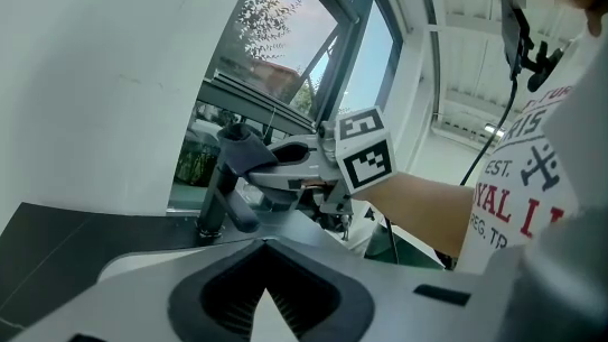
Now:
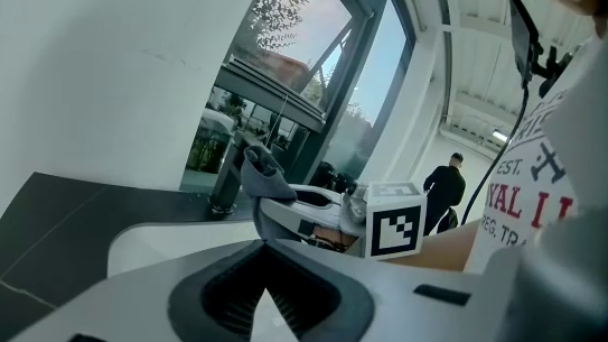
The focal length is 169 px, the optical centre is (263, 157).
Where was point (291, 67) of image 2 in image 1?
[281, 75]
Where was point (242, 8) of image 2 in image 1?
[222, 18]
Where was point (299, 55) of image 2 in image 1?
[288, 63]
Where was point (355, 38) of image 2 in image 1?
[342, 44]
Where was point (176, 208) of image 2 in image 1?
[163, 233]
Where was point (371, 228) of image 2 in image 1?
moved
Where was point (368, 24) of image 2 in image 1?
[355, 29]
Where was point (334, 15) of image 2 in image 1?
[320, 21]
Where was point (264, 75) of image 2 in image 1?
[250, 88]
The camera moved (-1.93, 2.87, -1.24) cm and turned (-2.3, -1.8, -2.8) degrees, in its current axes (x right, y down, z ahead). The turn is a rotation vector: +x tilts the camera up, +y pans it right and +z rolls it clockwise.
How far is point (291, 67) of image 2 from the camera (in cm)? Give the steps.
In image 1: (281, 75)
Lens distortion: too large to triangulate
Estimated depth ≈ 79.5 cm
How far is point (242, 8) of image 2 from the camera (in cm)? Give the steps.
In image 1: (222, 18)
Lens distortion: too large to triangulate
Estimated depth ≈ 29.5 cm
